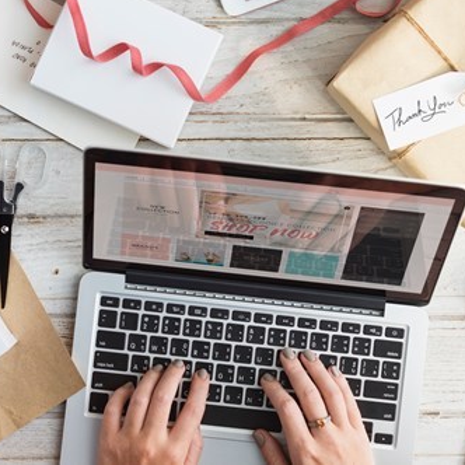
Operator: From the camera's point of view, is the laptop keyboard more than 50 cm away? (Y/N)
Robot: Y
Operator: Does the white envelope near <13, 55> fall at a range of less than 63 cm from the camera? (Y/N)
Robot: N
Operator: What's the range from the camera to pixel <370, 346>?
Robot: The camera is 107.1 cm from pixel <370, 346>.
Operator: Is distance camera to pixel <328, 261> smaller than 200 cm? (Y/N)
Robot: Y
